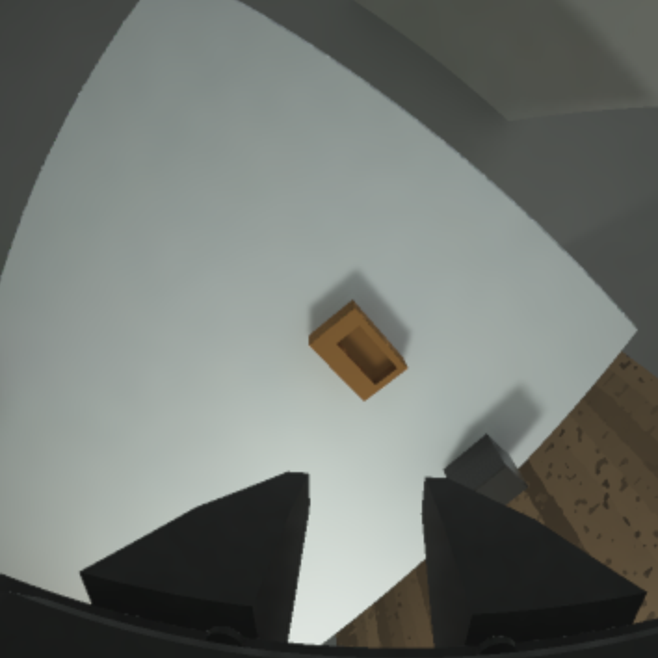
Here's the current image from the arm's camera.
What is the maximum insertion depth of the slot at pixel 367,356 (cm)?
1.1 centimeters.
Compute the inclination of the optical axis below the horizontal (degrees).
69 degrees.
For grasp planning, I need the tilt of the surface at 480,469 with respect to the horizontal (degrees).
89 degrees.
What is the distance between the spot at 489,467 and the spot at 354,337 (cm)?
16.4 centimeters.
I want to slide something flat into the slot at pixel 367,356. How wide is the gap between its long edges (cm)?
2.2 centimeters.
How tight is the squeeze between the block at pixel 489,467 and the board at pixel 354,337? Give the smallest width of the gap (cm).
11.6 centimeters.
